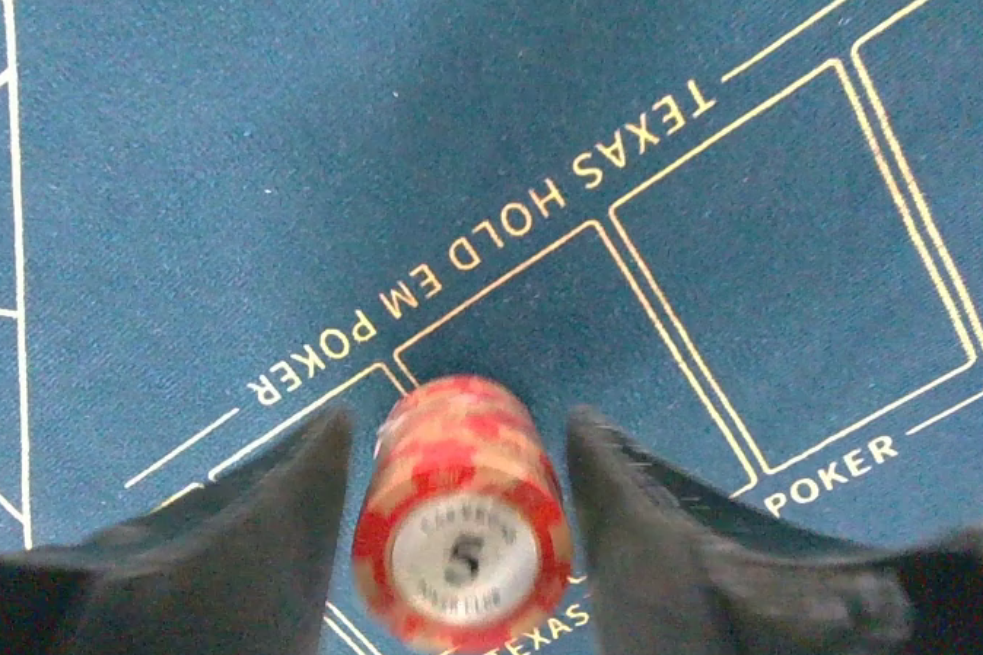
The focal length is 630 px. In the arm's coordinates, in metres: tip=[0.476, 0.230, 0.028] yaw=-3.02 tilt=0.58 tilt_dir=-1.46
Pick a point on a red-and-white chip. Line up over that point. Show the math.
Red-and-white chip: at (464, 547)
Spot straight below the gripper: (456, 417)
Offset right in the image ≈ 0.002 m
Offset up in the image ≈ -0.009 m
Image right, in the arm's axes = (cos(yaw), sin(yaw)) = (cos(-3.02), sin(-3.02)) = (-0.993, -0.121)
Image up, in the arm's axes = (-sin(yaw), cos(yaw)) = (0.121, -0.993)
Move = offset right × image right + offset up × image up = 0.002 × (-0.993, -0.121) + (-0.009) × (0.121, -0.993) = (-0.003, 0.009) m
Goal = tip + move = (0.476, 0.230) + (-0.003, 0.009) = (0.473, 0.239) m
Length of the move = √((-0.003)² + 0.009²) = 0.009 m
Lined up to begin with (within 0.02 m)? 0.009 < 0.02, so yes
